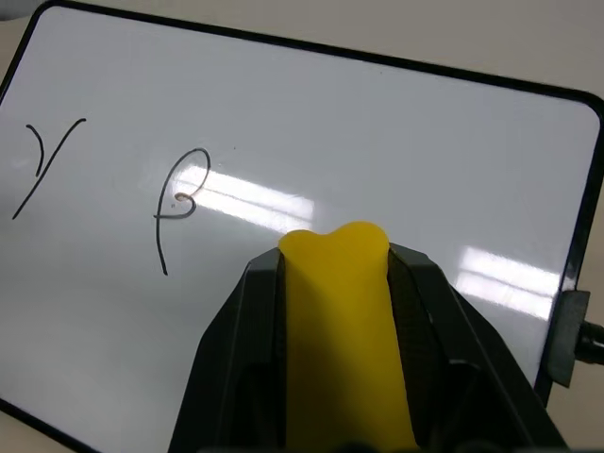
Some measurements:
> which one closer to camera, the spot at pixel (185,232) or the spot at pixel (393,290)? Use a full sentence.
Looking at the spot at pixel (185,232) and the spot at pixel (393,290), what sits nearer the lens is the spot at pixel (393,290).
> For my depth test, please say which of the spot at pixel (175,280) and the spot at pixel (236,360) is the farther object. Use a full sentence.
Of the spot at pixel (175,280) and the spot at pixel (236,360), the one sitting further away is the spot at pixel (175,280).
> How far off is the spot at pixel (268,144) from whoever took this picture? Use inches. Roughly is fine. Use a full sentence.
The range from the camera to the spot at pixel (268,144) is 7 inches.
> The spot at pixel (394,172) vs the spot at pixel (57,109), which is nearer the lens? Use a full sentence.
Between the spot at pixel (394,172) and the spot at pixel (57,109), the one that comes first in depth is the spot at pixel (394,172).
